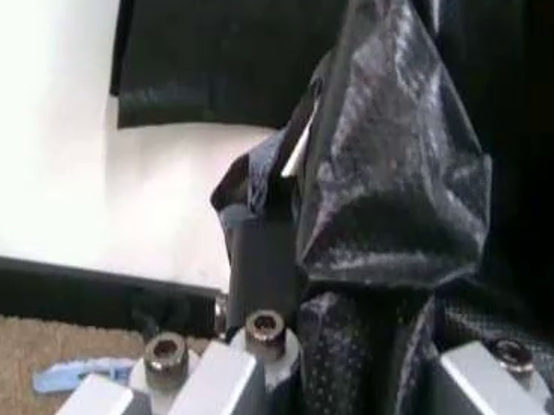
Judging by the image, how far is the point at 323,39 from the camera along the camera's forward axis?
16.12 inches

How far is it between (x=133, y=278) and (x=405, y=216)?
1.457 ft

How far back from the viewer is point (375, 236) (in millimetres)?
88

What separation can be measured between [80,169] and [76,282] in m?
0.093

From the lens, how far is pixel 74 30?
372mm

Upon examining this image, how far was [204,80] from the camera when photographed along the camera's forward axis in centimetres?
38.6

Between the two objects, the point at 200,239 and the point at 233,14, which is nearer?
the point at 233,14

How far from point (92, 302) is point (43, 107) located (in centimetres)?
16.2

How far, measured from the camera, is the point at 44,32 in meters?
0.365

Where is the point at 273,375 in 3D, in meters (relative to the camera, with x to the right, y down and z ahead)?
(-0.001, 0.023, 0.091)

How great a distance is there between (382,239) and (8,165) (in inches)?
15.71

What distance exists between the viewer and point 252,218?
0.435 ft

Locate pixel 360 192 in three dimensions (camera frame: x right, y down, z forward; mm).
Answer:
(15, -2, 88)

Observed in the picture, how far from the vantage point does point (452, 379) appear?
82 millimetres

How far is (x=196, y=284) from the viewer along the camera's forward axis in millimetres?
528

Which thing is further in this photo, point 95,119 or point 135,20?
point 95,119

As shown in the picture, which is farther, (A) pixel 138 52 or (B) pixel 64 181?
(B) pixel 64 181

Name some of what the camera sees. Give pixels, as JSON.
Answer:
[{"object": "garbage bag", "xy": [399, 177]}]
